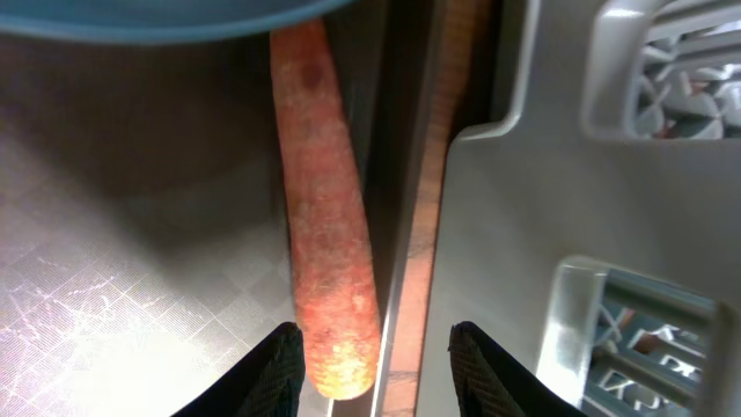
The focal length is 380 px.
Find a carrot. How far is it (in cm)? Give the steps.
Pixel: (327, 220)
Endpoints: (286, 214), (364, 205)
Size in the image = √((364 − 286)² + (214 − 205)²) = 79 px
Actual size ≈ 2.5 cm
Distance = focal length × actual size ÷ size in the image = 380 × 2.5 ÷ 79 = 12.0 cm
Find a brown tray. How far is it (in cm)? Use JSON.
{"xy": [116, 266], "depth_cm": 11.1}
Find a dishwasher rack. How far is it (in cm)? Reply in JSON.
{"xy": [544, 174], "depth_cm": 11.6}
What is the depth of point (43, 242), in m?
0.103
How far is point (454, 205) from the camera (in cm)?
15.1
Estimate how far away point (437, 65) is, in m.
0.141
